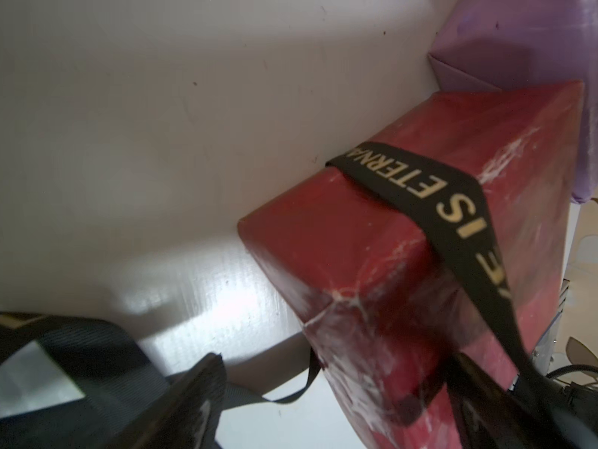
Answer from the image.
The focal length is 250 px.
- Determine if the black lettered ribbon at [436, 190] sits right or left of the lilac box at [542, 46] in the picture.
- left
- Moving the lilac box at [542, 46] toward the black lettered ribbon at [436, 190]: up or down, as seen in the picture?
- down
